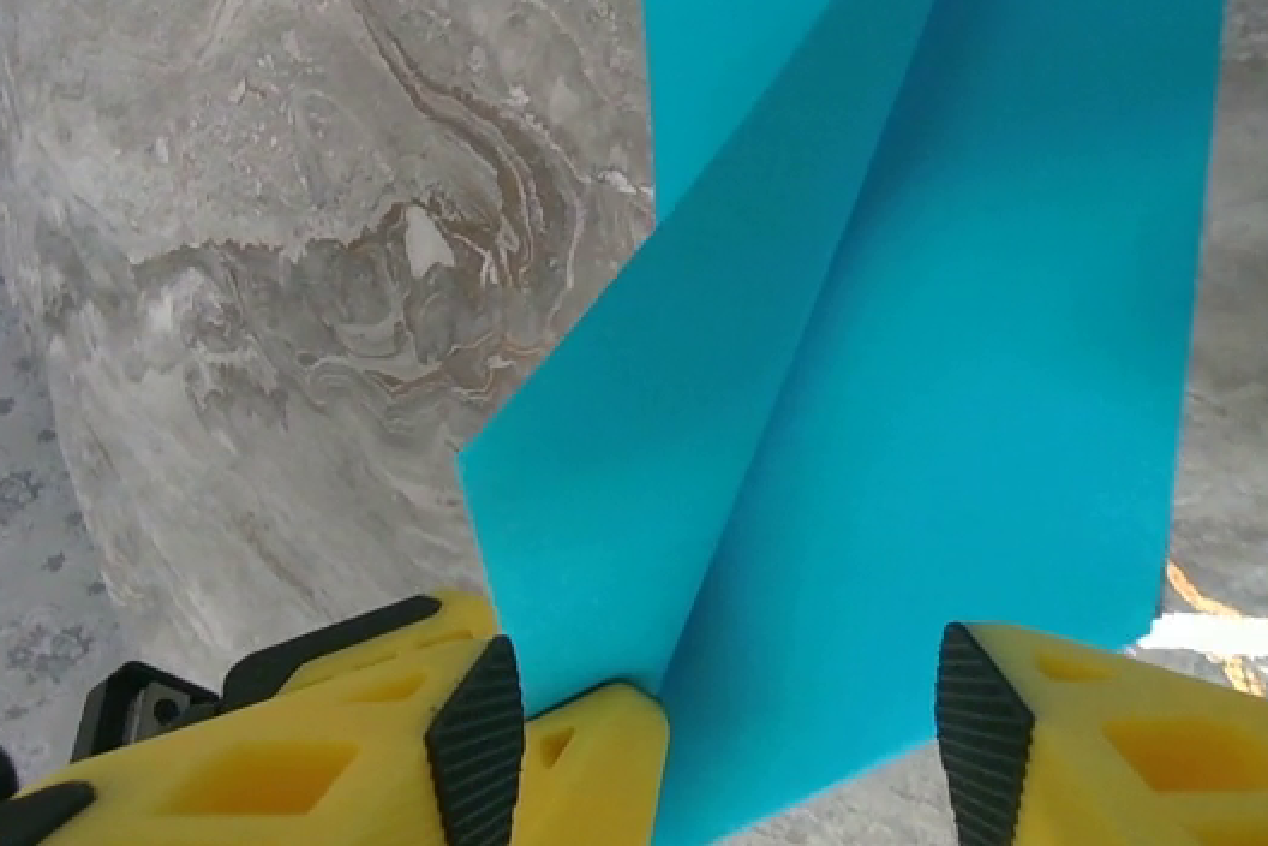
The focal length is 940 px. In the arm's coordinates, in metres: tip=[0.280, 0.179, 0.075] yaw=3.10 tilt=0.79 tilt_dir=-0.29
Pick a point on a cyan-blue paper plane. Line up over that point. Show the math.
Cyan-blue paper plane: at (865, 412)
Where the gripper would land: (1008, 485)
Error right in the image ~ -0.020 m
Error up in the image ~ 0.008 m
Image right, in the arm's axes = (cos(yaw), sin(yaw)) = (cos(3.10), sin(3.10)) = (-0.999, 0.042)
Image up, in the arm's axes = (-sin(yaw), cos(yaw)) = (-0.042, -0.999)
Move = error right * image right + error up * image up = -0.020 * (-0.999, 0.042) + 0.008 * (-0.042, -0.999) = (0.020, -0.009) m
New position = tip + move = (0.280, 0.179) + (0.020, -0.009) = (0.300, 0.170) m
Length of the move = sqrt(0.020**2 + (-0.009)**2) = 0.022 m
Lined up before the move (within 0.02 m)? 0.022 >= 0.02, so no
